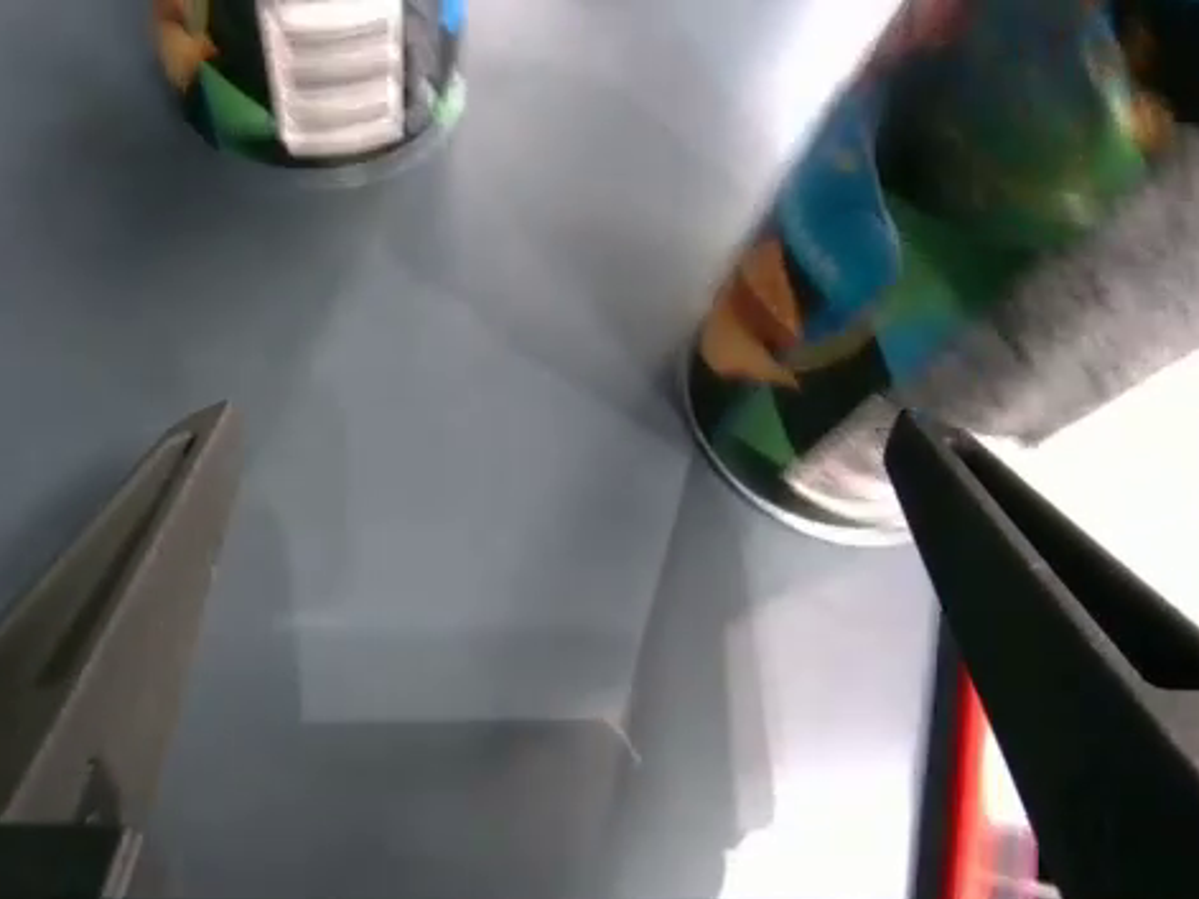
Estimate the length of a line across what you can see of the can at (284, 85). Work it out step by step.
Actual size ~ 6.1 cm
Endpoints: (171, 85), (462, 85)
Size in pixels = 462 - 171 = 291 px
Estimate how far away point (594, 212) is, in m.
0.19
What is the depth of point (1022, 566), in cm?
9.4
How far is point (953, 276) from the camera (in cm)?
10.6
